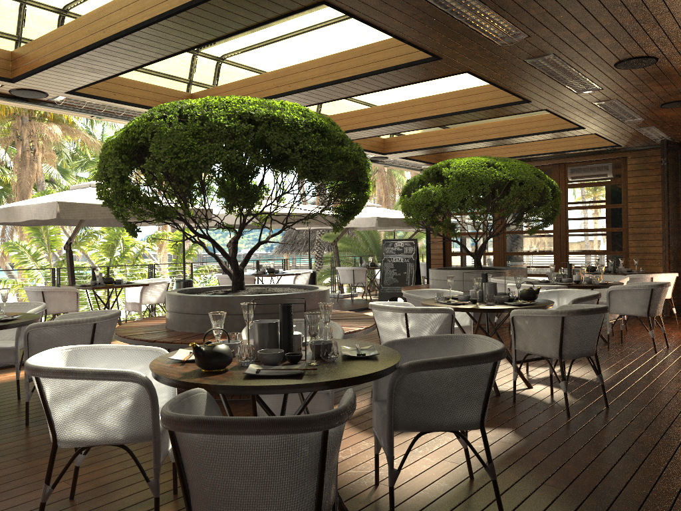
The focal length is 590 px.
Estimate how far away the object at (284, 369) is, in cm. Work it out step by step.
Edge pixels: (246, 370), (316, 370)
True span ≈ 28.8 cm
Apparent span = 316 - 246 = 70 px
Depth = focal length × true span / apparent span = 590 × 28.8 / 70 = 242.7 cm
